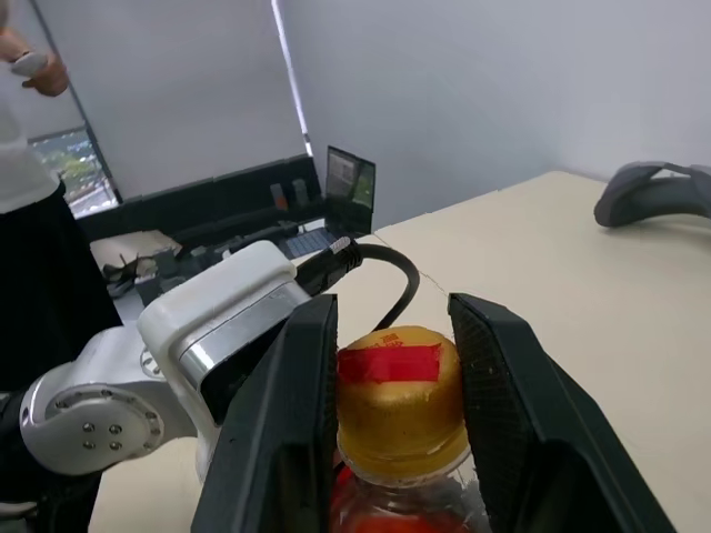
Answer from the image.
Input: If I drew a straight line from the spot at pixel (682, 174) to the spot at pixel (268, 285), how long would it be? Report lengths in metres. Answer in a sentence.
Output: The straight-line distance between the spot at pixel (682, 174) and the spot at pixel (268, 285) is 0.530 m.
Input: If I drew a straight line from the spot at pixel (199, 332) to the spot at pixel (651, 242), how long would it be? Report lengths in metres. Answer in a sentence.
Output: The straight-line distance between the spot at pixel (199, 332) and the spot at pixel (651, 242) is 0.557 m.
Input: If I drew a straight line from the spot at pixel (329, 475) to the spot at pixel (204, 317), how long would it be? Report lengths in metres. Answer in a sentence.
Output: The straight-line distance between the spot at pixel (329, 475) and the spot at pixel (204, 317) is 0.069 m.
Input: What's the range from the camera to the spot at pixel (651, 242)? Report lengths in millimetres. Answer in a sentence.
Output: The camera is separated from the spot at pixel (651, 242) by 509 mm.
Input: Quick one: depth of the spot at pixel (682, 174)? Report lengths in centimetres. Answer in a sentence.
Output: The camera is separated from the spot at pixel (682, 174) by 47.4 cm.
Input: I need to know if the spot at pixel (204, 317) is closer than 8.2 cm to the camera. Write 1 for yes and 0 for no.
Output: 0
